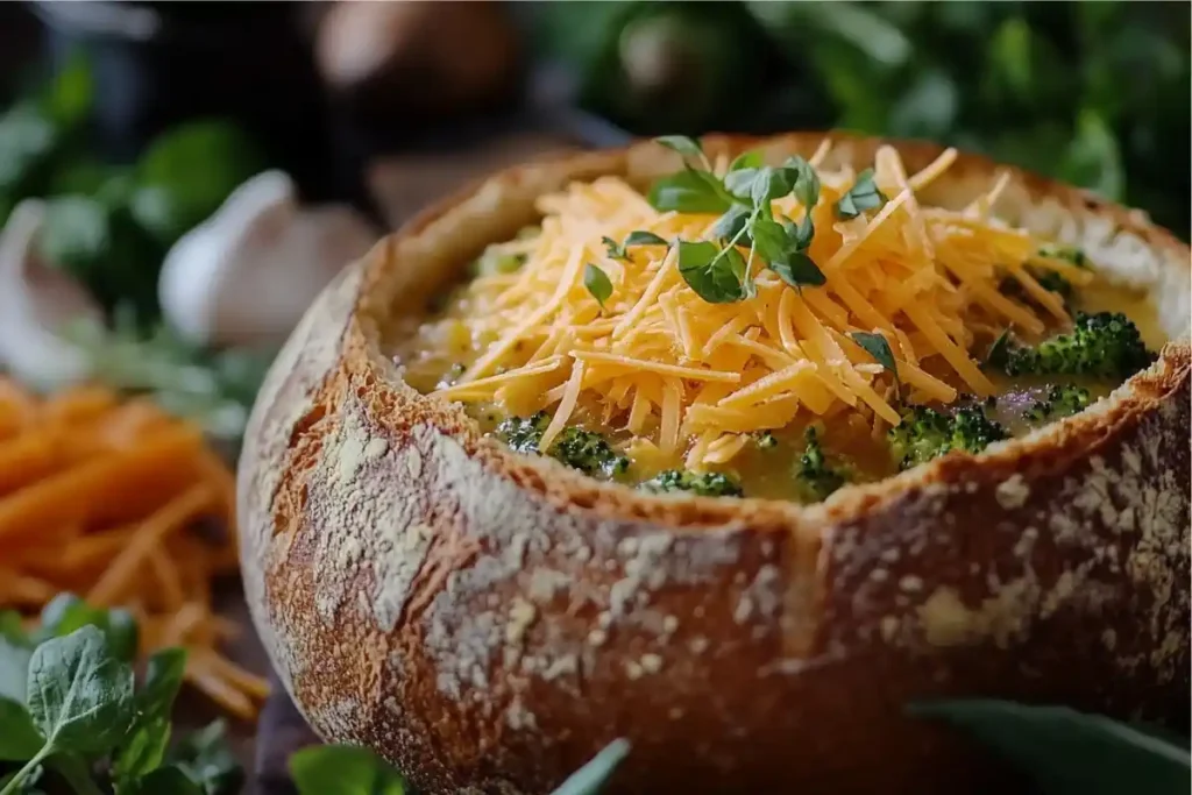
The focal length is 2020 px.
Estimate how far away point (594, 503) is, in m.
0.24
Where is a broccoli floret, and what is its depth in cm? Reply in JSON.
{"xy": [1084, 350], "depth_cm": 26.8}
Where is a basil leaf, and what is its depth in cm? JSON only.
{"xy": [80, 693], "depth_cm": 26.1}
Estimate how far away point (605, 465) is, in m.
0.26
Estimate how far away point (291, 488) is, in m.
0.27
